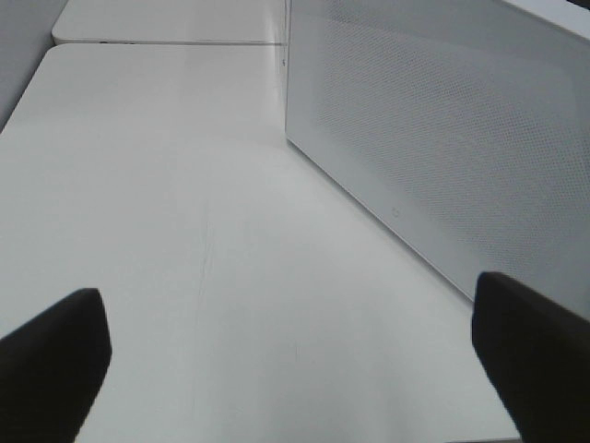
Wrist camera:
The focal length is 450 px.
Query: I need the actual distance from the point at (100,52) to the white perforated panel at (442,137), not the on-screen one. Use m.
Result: They're about 0.552m apart.
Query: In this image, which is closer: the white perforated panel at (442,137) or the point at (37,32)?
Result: The white perforated panel at (442,137) is closest.
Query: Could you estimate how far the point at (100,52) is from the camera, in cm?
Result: I'd estimate 68.8cm.
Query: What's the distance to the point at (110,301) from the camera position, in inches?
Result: That's 16.1in.
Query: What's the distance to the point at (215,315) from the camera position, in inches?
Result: The camera is 15.9in from the point at (215,315).
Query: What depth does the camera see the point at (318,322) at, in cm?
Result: The depth is 40.1cm.
